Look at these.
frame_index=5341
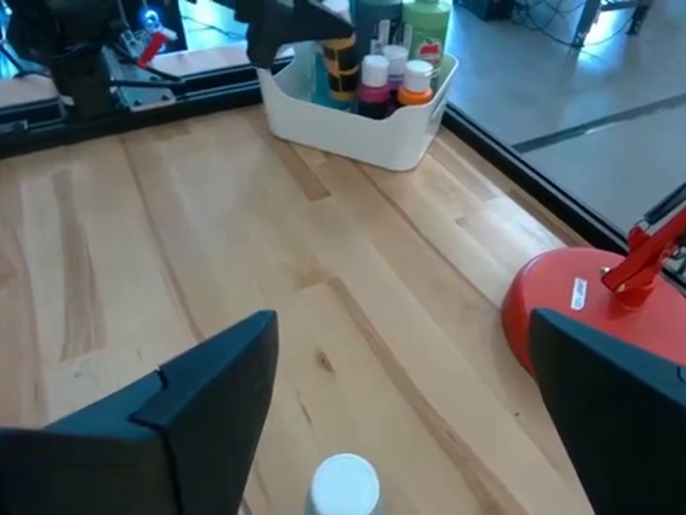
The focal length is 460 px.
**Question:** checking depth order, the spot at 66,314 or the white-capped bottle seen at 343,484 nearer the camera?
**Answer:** the white-capped bottle seen at 343,484

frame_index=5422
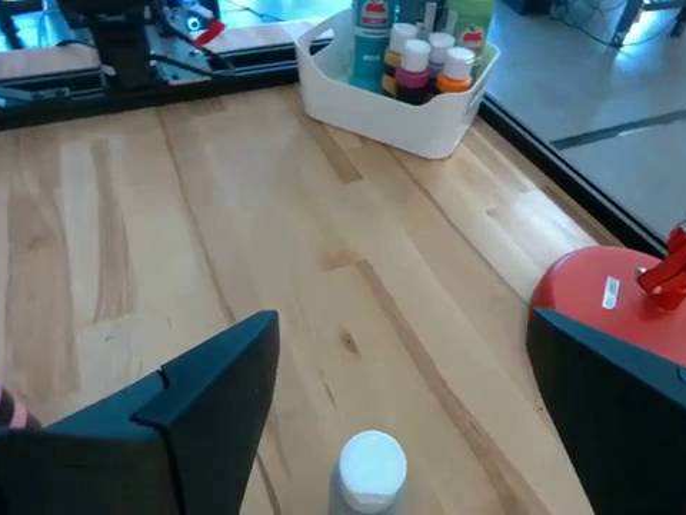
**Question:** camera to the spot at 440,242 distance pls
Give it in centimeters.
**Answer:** 40.6 cm

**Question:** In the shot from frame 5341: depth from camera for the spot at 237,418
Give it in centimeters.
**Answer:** 8.3 cm

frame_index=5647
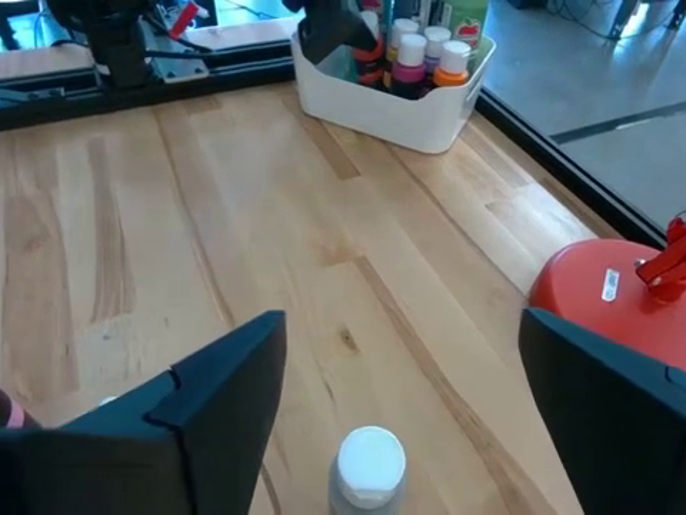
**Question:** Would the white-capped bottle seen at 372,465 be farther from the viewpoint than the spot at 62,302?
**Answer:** no

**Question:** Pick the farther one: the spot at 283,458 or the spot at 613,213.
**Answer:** the spot at 613,213

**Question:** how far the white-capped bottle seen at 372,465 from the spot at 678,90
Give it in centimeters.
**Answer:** 297.6 cm

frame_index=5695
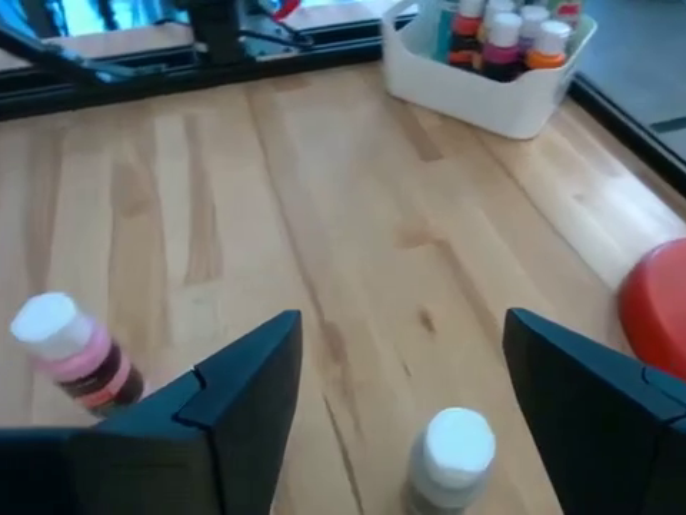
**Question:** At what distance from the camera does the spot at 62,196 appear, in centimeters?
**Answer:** 42.8 cm

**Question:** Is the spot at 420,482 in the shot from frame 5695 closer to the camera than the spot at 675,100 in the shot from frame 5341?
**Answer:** yes

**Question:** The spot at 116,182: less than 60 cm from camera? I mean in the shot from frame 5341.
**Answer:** yes

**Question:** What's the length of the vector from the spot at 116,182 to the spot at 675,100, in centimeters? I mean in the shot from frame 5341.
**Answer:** 292.8 cm

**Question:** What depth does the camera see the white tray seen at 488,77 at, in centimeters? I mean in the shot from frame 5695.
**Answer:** 44.7 cm

